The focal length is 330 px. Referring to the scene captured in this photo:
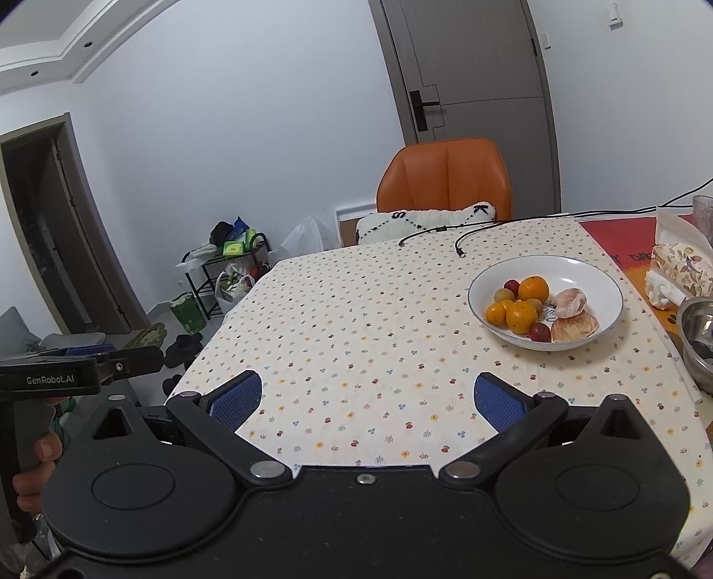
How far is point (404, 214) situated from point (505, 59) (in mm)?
1237

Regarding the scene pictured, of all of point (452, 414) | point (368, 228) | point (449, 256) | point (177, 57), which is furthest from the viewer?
point (177, 57)

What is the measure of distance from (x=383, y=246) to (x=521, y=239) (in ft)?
0.969

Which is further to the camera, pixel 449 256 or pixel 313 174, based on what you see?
pixel 313 174

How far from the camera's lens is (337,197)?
1941 millimetres

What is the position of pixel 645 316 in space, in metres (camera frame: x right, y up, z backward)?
(0.362, -0.029, -0.318)

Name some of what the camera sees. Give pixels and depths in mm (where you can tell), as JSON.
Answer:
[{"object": "dotted cloth", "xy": [366, 339], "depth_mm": 449}, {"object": "white bowl", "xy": [593, 276], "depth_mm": 381}, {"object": "steel bowl", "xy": [698, 334]}]

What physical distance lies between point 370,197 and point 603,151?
4.296ft

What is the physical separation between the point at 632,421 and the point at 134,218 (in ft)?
9.702

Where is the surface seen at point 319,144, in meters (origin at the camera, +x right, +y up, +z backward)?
(-0.275, 0.867, -1.783)

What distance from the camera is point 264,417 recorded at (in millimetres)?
361

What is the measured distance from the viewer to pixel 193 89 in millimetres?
1641

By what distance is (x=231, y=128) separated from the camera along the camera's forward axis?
177.6cm

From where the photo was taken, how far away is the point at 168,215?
2135 mm

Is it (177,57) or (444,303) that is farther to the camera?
(177,57)

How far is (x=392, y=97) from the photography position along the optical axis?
159.5cm

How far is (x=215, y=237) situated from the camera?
2008 mm

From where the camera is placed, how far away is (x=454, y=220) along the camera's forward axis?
0.988m
